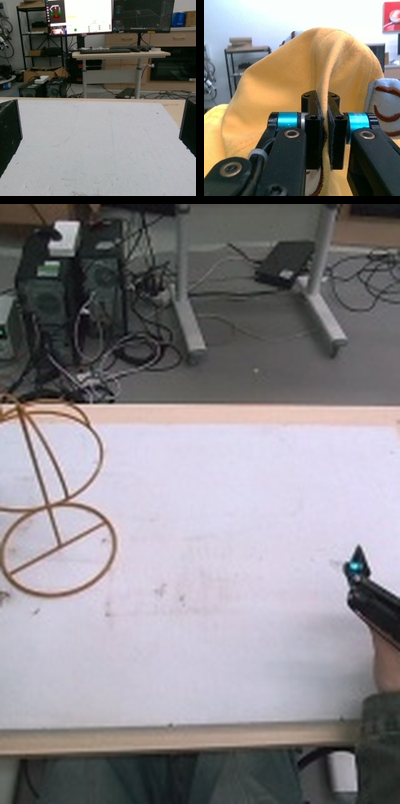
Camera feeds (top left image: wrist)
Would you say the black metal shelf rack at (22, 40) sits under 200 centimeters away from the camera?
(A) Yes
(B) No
(B) No
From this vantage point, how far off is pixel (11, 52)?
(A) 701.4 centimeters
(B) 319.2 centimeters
(B) 319.2 centimeters
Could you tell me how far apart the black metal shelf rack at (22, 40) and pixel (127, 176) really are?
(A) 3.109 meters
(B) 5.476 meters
(A) 3.109 meters
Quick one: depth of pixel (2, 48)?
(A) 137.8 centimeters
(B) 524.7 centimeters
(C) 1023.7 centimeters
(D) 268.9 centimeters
(D) 268.9 centimeters
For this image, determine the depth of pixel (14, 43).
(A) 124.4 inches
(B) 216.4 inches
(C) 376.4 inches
(A) 124.4 inches
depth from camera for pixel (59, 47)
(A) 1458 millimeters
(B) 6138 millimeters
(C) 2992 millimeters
(C) 2992 millimeters
